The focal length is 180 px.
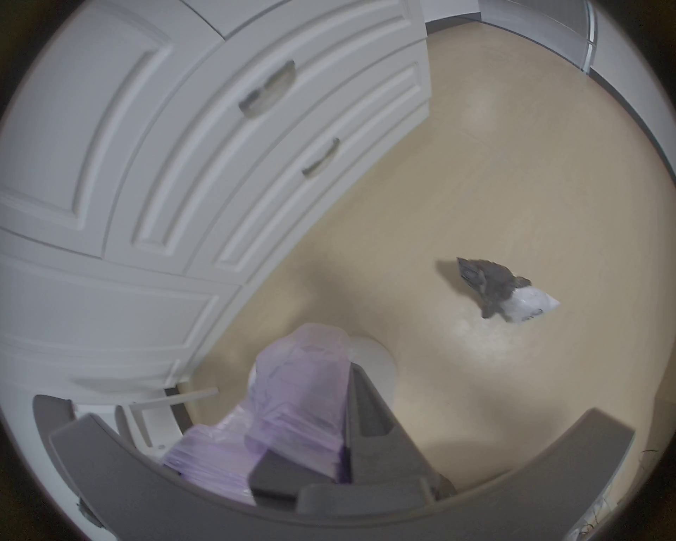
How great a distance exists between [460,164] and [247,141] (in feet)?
1.665

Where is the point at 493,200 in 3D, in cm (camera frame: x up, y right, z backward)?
(17.4, 38.3, -34.7)

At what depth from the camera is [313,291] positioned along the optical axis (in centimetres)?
49.9

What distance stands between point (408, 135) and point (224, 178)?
0.528 m

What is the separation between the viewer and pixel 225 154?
0.236 meters

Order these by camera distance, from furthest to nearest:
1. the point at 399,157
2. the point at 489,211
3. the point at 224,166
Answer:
1. the point at 399,157
2. the point at 489,211
3. the point at 224,166

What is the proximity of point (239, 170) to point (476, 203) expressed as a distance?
52.2cm

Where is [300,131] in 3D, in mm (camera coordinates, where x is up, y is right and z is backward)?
(261, -69, -286)

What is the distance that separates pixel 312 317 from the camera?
487 millimetres

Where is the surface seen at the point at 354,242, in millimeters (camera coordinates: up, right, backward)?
(76, 44, -476)

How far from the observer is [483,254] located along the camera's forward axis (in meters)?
0.345

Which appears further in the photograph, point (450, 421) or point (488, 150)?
point (488, 150)

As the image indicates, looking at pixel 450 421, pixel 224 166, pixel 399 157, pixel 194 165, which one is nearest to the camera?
pixel 194 165

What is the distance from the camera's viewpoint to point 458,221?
378 millimetres

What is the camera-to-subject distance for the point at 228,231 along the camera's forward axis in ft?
1.153

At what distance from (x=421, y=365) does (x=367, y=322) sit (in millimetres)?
162

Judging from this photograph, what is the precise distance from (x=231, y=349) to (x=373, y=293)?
1.883 feet

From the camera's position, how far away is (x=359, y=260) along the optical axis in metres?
0.461

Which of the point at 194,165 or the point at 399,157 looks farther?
the point at 399,157

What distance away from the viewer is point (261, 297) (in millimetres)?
575

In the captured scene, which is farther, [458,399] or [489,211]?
[489,211]

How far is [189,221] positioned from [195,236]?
3.9 cm

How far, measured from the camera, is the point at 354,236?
47.9 cm
